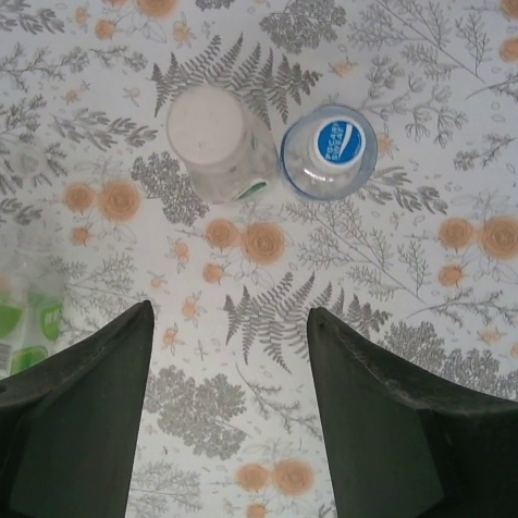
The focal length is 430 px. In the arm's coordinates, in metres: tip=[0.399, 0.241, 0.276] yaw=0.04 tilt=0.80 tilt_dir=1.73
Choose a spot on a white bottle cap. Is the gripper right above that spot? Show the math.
White bottle cap: pixel (337, 146)
Spot straight below the gripper: (269, 260)
Offset right in the image ≈ 0.047 m
Offset up in the image ≈ 0.076 m
Image right, in the arm's axes = (cos(yaw), sin(yaw)) = (cos(0.04), sin(0.04)) = (0.999, 0.040)
Image up, in the arm's axes = (-sin(yaw), cos(yaw)) = (-0.040, 0.999)
Move = offset right * image right + offset up * image up = 0.047 * (0.999, 0.040) + 0.076 * (-0.040, 0.999) = (0.044, 0.078) m
New position = tip + move = (0.399, 0.241) + (0.044, 0.078) = (0.443, 0.319) m
Length of the move = sqrt(0.044^2 + 0.078^2) = 0.090 m
Lined up (within 0.02 m)? 0.090 >= 0.02, so no
